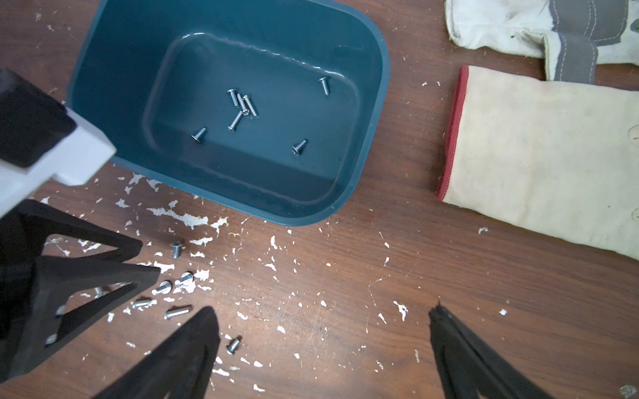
**Question:** remaining TCP advance to the storage box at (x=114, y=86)? Report lengths in inches. No need to be exact. Spell it out.
**Answer:** six inches

**Question:** Before grasping the storage box, what lateral and vertical alignment move is needed? Report lengths in inches. No need to be exact. Spell it out.
**Answer:** seven inches to the left, three inches up

